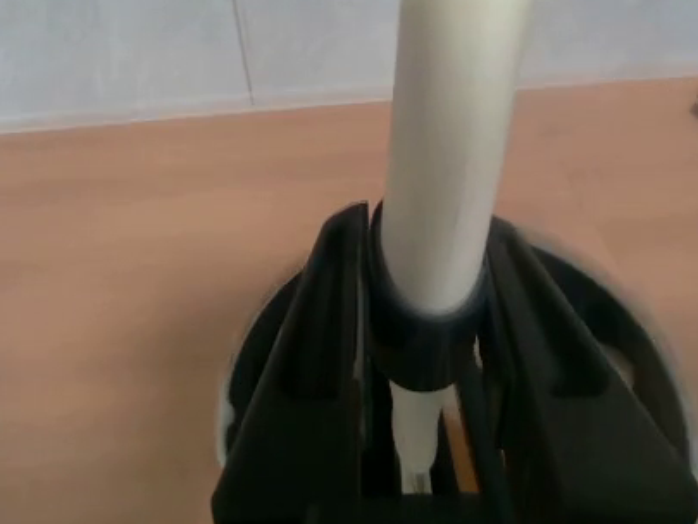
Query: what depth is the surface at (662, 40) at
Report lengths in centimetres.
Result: It's 64.9 centimetres away.
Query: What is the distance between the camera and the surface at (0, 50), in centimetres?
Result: Estimated at 58.1 centimetres.
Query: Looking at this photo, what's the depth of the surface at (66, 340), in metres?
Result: That's 0.407 metres.
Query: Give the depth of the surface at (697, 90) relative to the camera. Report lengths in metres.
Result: About 0.628 metres from the camera.
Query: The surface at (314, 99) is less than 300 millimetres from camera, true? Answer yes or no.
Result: No
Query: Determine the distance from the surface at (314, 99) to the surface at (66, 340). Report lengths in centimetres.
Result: Roughly 35.3 centimetres in a straight line.
